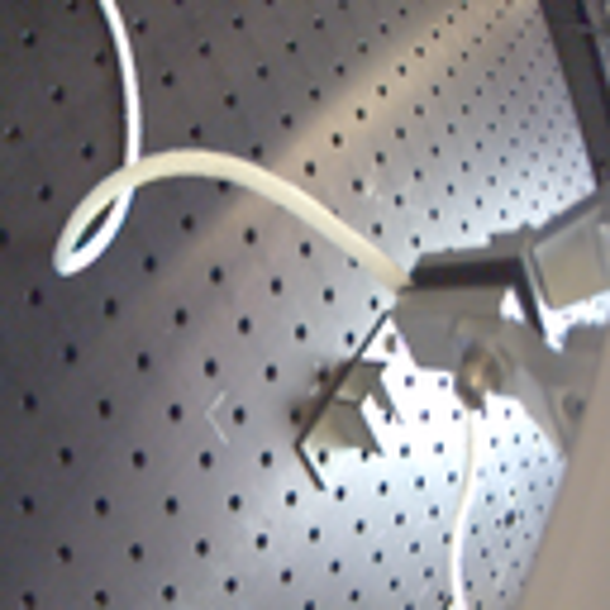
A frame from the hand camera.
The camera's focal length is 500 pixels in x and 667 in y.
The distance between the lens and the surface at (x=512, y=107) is 16.0 in.
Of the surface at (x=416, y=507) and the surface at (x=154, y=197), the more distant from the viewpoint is the surface at (x=416, y=507).
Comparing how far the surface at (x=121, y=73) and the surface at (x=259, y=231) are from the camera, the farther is the surface at (x=259, y=231).
